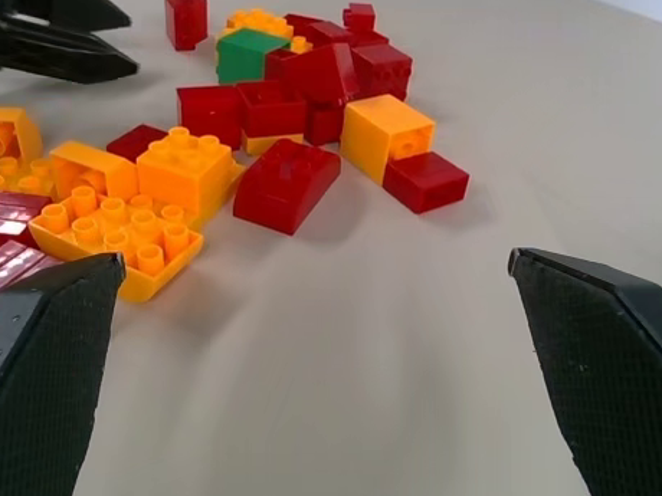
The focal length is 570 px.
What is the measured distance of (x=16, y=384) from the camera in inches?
2.43

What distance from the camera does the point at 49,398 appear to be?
0.07m

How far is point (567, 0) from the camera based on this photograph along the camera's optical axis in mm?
642

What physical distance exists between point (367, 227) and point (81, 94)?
19.7cm

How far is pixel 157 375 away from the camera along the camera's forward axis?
0.18 m

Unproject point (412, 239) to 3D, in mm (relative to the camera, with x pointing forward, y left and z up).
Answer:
(259, -36, 4)

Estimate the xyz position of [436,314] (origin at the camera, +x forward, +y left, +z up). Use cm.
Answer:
(22.3, -4.0, -2.5)

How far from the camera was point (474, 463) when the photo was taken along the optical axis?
0.17 m

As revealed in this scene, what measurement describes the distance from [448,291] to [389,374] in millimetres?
54

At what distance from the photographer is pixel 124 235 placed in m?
0.21

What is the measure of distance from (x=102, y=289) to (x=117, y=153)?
187 mm

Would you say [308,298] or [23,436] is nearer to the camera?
[23,436]

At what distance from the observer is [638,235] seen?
11.06 inches

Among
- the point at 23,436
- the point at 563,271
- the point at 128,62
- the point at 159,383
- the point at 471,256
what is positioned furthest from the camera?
the point at 128,62

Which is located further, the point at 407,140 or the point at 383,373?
the point at 407,140

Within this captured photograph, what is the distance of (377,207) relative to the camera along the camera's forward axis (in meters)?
0.28

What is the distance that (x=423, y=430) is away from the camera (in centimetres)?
18.1

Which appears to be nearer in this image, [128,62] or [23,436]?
[23,436]

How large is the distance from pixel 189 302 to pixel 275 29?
0.737 ft

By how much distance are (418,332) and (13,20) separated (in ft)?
0.84

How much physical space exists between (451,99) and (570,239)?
0.492ft

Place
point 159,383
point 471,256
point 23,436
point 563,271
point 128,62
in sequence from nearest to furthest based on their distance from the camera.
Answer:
point 23,436, point 563,271, point 159,383, point 471,256, point 128,62

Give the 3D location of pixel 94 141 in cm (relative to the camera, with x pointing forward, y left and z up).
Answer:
(29.1, 12.5, 5.6)
